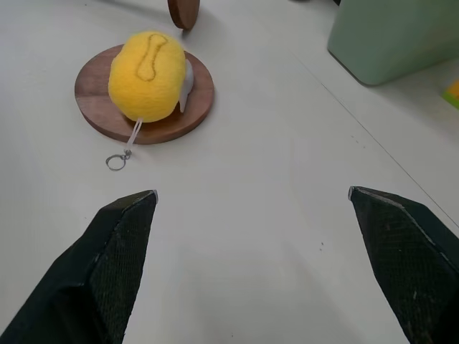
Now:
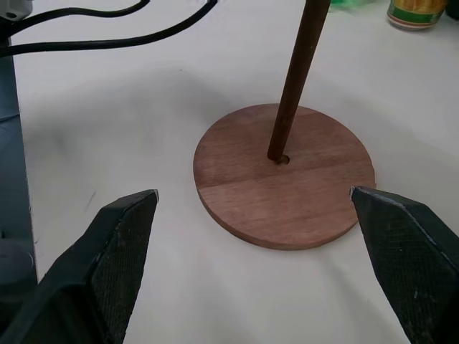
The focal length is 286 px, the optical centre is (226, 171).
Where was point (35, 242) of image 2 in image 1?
out of view
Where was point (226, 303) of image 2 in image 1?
[83, 172]
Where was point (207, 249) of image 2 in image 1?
[77, 140]
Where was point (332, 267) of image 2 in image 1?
[164, 155]
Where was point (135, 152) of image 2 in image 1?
[30, 68]
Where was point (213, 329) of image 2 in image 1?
[69, 185]
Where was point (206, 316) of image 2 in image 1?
[66, 178]
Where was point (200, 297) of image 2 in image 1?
[64, 167]
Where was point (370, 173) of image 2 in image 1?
[210, 98]
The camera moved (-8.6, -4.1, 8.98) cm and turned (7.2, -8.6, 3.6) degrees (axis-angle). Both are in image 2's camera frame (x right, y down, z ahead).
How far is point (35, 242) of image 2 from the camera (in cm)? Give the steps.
Match in image 1: out of view, so can't triangulate
Estimated depth ≈ 20.1 cm
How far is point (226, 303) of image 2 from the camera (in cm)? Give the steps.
Match in image 1: (83, 172)
Lens distortion: small
Corrected for the turn = (83, 172) rotated by (-7.2, 8.6, -3.6) degrees = (134, 214)
Shift in x = 134 - 226 = -92 px
Pixels from centre = 134 - 226 = -92 px
Depth = (focal length * move right - pixels from centre * move ahead) / shift = (286 * (-8.6) - (-92) * 8.98) / (-92) = (-2459.6 - (-826.16)) / (-92) = -1633.44 / (-92) = 17.8 cm
